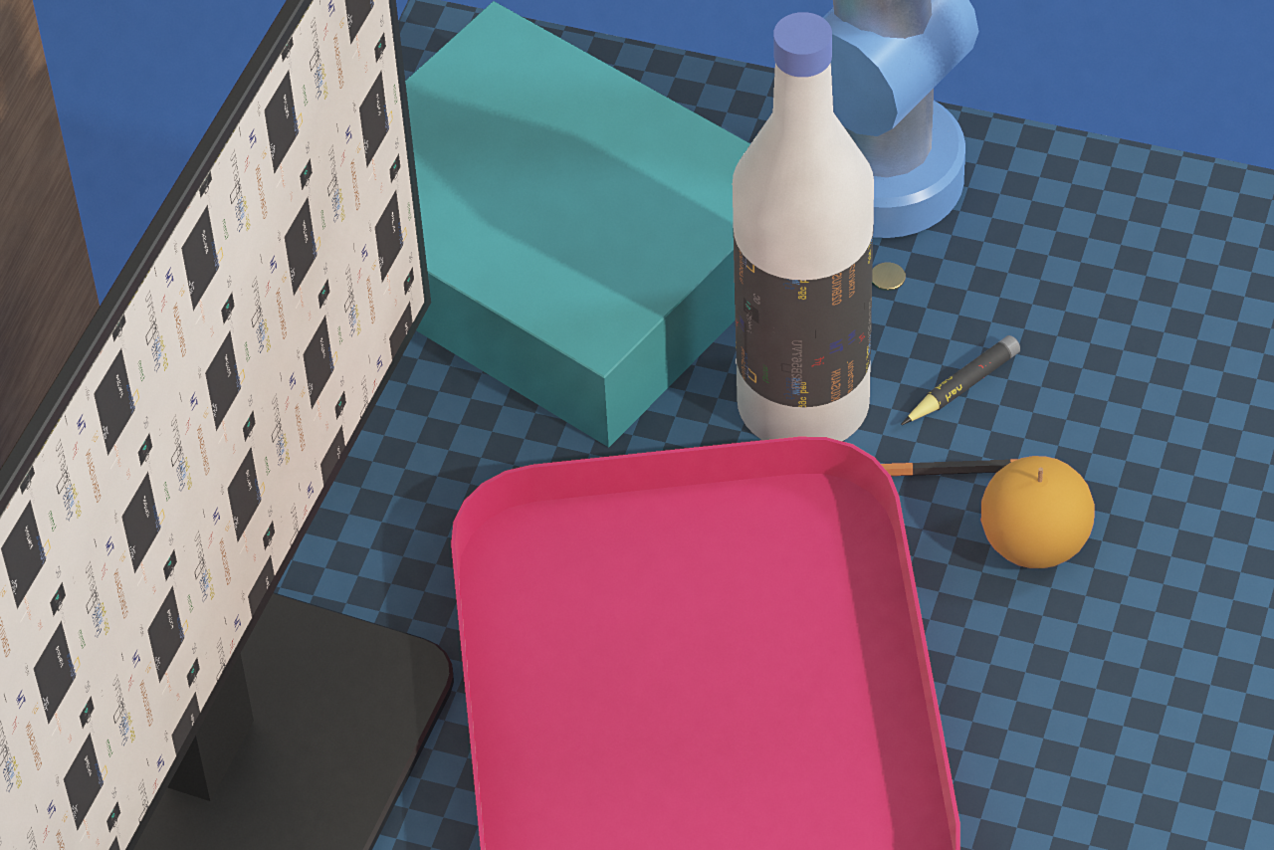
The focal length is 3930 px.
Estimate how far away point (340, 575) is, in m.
2.188
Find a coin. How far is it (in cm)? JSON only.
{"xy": [888, 276], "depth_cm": 230.7}
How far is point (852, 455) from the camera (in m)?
2.193
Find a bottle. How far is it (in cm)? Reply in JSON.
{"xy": [802, 254], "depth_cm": 209.7}
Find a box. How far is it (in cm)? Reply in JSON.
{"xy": [568, 222], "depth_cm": 225.8}
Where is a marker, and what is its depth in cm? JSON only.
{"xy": [965, 377], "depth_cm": 224.6}
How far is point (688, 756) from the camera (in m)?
2.102
